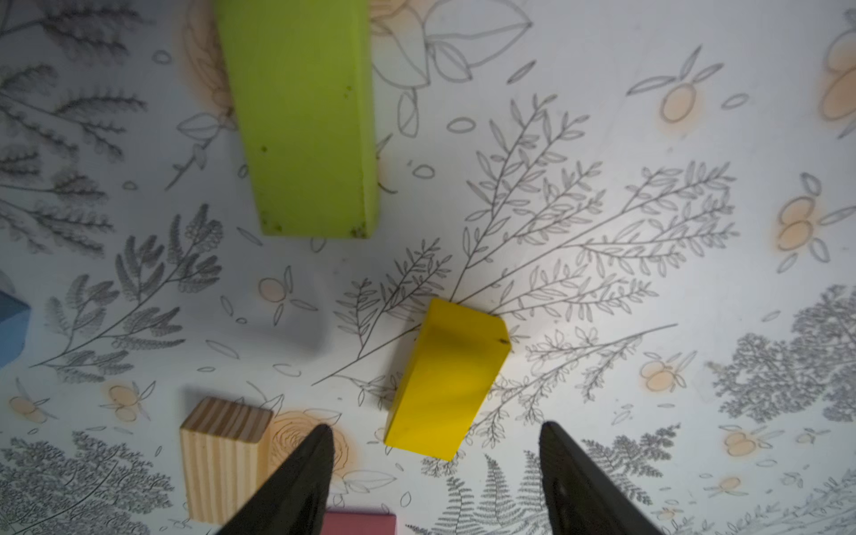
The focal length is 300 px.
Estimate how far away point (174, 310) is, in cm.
10.8
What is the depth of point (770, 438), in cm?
12.9
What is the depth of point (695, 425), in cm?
12.7
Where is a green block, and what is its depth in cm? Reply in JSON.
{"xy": [295, 45], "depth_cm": 6.3}
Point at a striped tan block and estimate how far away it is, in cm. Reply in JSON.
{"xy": [224, 431], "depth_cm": 11.6}
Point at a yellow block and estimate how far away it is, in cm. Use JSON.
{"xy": [462, 348], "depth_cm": 9.5}
